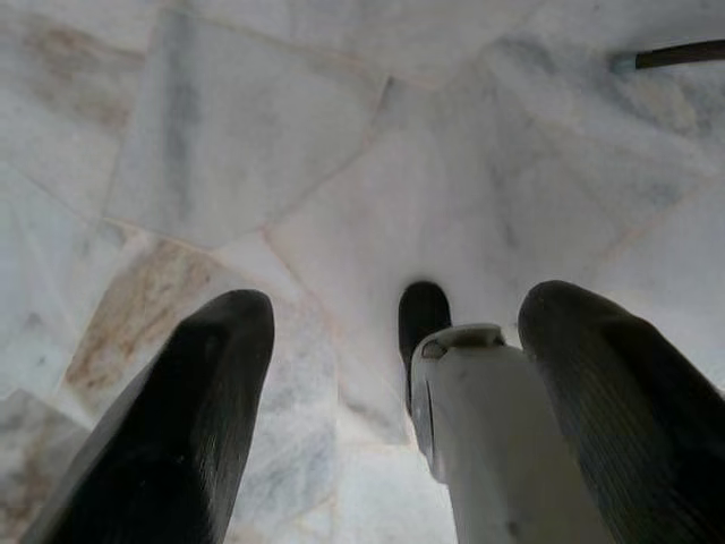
The range from the camera to the point at (144,78) is 0.658 m.
The point at (100,397) sits 0.682 m from the camera.
Looking through the camera, the point at (645,144) is about 0.624 m away.
The range from the camera to the point at (467,172) is 0.636 m.
